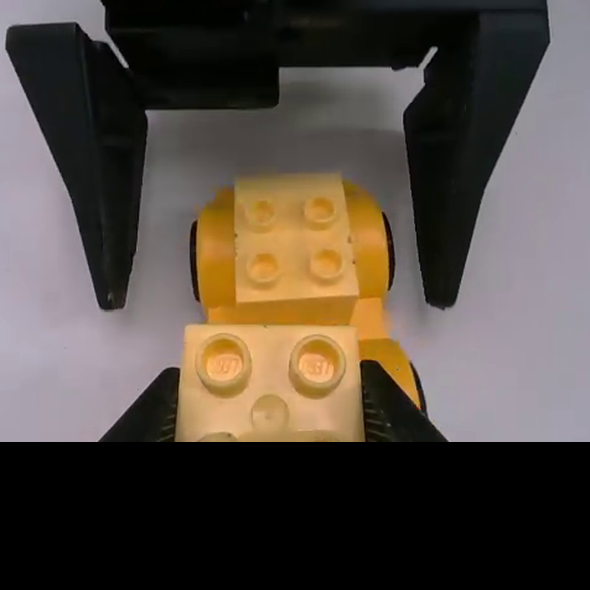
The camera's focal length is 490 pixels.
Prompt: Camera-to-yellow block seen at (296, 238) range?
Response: 0.131 m

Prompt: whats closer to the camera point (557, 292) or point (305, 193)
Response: point (305, 193)

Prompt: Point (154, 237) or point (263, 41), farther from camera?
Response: point (154, 237)

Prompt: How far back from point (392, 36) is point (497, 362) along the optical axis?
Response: 0.022 m

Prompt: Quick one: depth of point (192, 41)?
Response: 0.143 m

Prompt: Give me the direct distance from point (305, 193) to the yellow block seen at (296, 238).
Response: 0.014 m

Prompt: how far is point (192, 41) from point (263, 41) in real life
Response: 0.021 m

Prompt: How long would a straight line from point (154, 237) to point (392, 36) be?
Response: 0.104 m

